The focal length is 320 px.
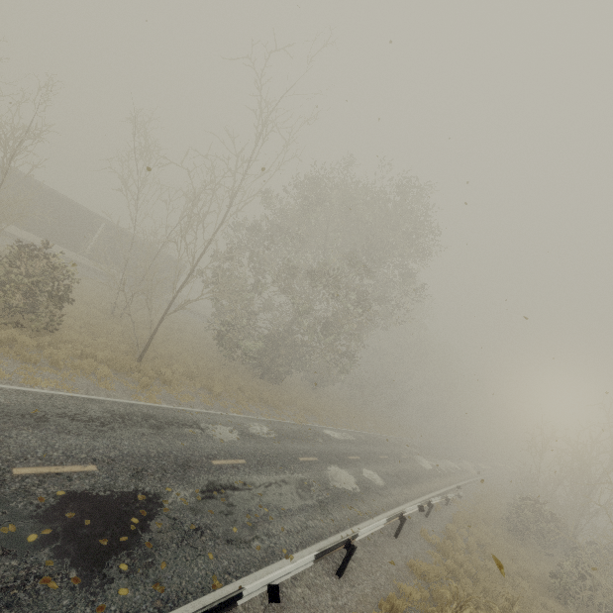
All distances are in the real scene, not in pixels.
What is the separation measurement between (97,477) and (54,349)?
27.0 ft

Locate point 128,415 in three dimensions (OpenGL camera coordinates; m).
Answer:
(-5.75, -3.54, -10.24)

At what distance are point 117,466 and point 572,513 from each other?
103 ft

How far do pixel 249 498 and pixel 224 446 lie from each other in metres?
2.66

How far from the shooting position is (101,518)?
6.13 metres

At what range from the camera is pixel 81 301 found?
20.5 metres

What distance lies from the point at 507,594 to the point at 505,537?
1300 centimetres

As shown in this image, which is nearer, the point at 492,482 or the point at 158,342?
the point at 158,342

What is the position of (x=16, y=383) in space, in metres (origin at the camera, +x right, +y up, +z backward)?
(-8.33, -2.24, -9.15)

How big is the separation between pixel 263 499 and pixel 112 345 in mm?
11288

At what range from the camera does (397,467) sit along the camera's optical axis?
70.3 ft

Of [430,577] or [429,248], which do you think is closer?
[430,577]

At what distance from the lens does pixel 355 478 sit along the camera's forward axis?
15.3 meters

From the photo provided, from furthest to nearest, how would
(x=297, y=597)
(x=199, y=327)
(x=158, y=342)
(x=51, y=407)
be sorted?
1. (x=199, y=327)
2. (x=158, y=342)
3. (x=51, y=407)
4. (x=297, y=597)

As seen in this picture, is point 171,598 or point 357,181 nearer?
point 171,598

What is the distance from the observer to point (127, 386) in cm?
1266

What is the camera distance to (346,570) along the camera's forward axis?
349 inches

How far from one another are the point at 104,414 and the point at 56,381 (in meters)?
2.22

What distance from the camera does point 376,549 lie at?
10.8 m

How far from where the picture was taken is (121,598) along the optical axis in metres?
5.03

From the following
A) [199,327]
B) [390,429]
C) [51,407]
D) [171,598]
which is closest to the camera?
[171,598]

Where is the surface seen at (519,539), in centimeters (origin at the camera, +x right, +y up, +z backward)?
(1366, -1495, -1996)
